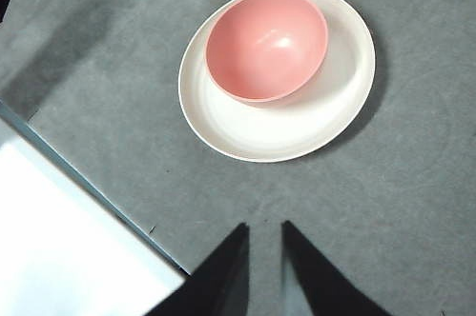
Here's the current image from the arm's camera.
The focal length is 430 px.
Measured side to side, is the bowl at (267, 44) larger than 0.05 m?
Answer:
yes
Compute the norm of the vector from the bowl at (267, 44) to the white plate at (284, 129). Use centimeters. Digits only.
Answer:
9.9
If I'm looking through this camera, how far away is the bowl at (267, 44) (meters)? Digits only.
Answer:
0.457
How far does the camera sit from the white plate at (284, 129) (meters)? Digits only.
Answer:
0.423
